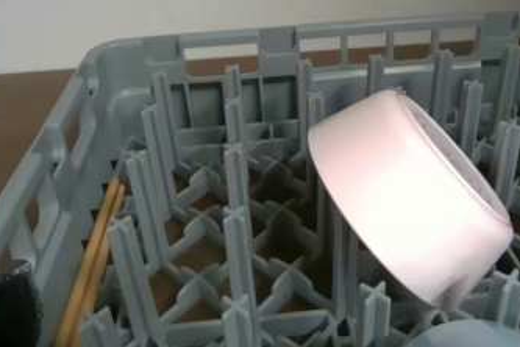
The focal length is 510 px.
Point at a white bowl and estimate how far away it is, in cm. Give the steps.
Pixel: (422, 207)
Endpoints: (340, 112), (481, 277)
Size in the image = sqrt((481 - 340)^2 + (277 - 112)^2) = 217 px
Physical size ≈ 10.1 cm
Distance from the camera = focal length * physical size / size in the image = 510 * 10.1 / 217 = 23.7 cm
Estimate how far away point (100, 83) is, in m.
0.390
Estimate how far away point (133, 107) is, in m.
0.429
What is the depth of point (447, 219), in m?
0.219
